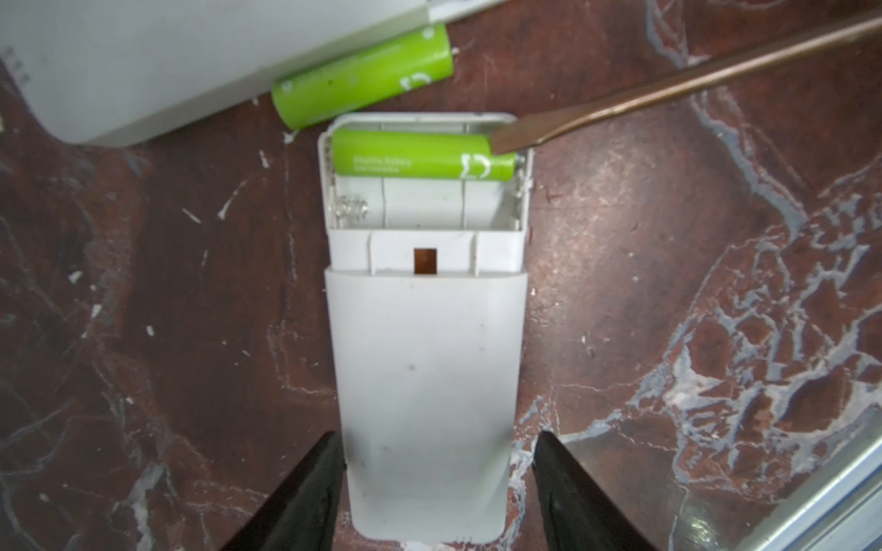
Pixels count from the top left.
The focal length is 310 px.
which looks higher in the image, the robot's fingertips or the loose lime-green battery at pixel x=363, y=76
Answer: The loose lime-green battery at pixel x=363, y=76.
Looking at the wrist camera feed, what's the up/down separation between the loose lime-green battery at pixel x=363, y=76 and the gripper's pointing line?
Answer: Up by 3.7 inches.
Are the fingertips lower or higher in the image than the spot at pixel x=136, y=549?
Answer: Higher.
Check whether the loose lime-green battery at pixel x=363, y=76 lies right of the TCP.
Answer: No.
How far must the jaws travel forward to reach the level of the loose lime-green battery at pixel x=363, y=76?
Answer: 0.8 inches.
